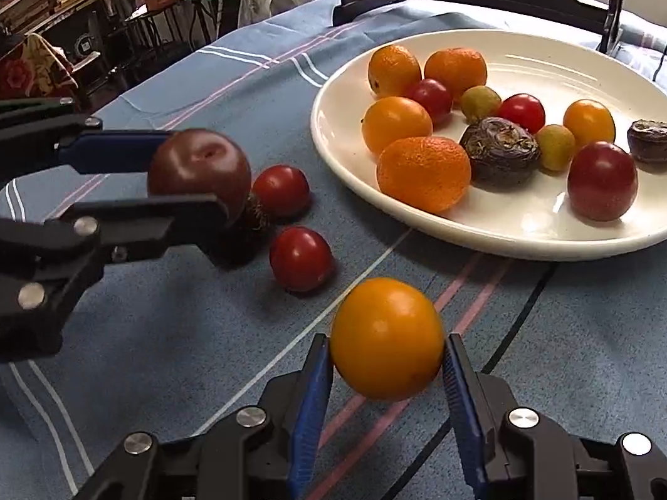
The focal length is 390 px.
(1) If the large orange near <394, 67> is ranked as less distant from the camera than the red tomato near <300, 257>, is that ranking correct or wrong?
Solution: wrong
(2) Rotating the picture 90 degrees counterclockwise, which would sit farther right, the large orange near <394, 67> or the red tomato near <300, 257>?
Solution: the red tomato
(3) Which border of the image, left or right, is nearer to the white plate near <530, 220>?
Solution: right
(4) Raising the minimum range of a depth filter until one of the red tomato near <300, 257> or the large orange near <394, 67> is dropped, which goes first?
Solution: the red tomato
